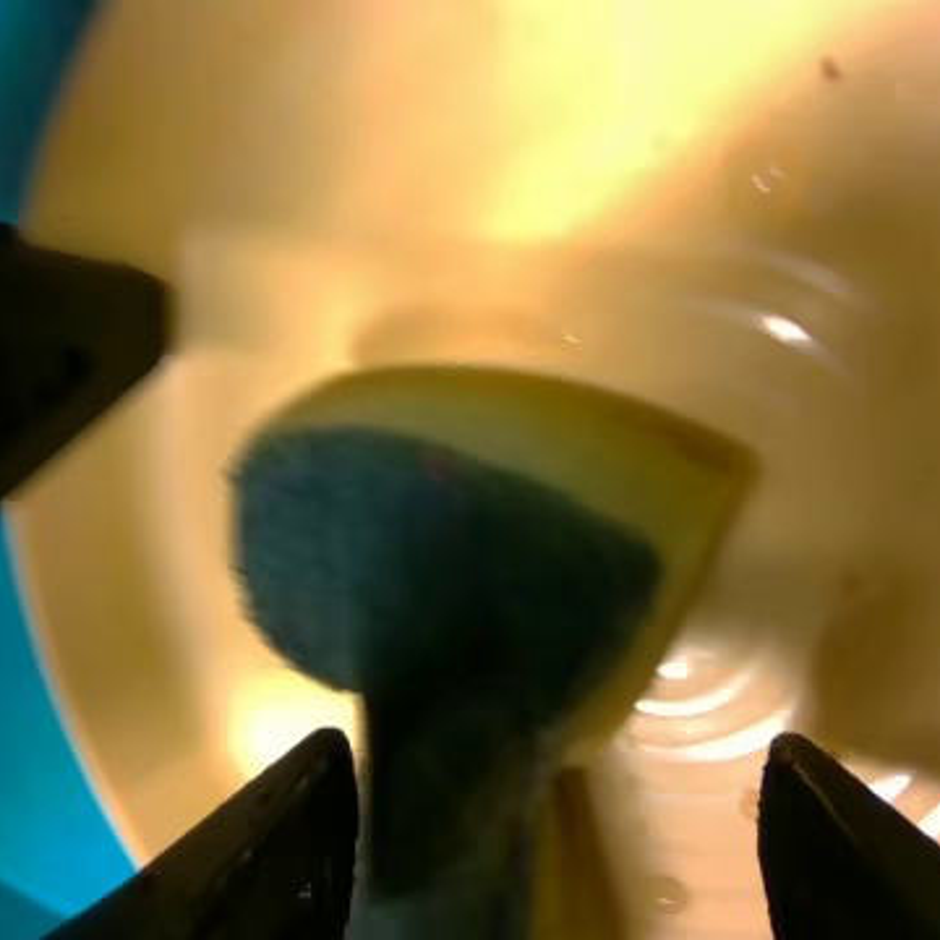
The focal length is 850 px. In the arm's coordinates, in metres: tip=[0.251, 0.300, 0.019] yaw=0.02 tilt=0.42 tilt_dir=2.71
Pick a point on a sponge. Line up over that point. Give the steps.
Sponge: pixel (471, 547)
Going straight down, the gripper lands at: (552, 777)
Offset right in the picture ≈ -0.011 m
Offset up in the picture ≈ 0.025 m
Picture right, in the arm's axes = (cos(yaw), sin(yaw)) = (cos(0.02), sin(0.02)) = (1.000, 0.020)
Picture up, in the arm's axes = (-sin(yaw), cos(yaw)) = (-0.020, 1.000)
Move = offset right × picture right + offset up × picture up = -0.011 × (1.000, 0.020) + 0.025 × (-0.020, 1.000) = (-0.011, 0.025) m
Target = tip + move = (0.251, 0.300) + (-0.011, 0.025) = (0.240, 0.325) m
Distance to move = √((-0.011)² + 0.025²) = 0.027 m
Lined up already (within 0.02 m)? 0.027 ≥ 0.02, so no
